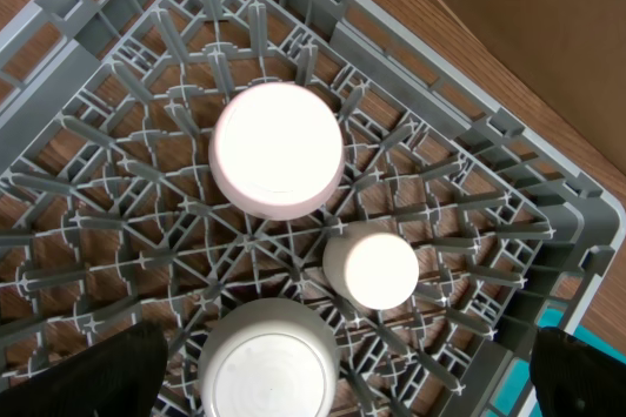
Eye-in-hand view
### Measure the width of the upturned pink dish from the image.
Approx. 105 millimetres

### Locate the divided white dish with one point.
Not visible

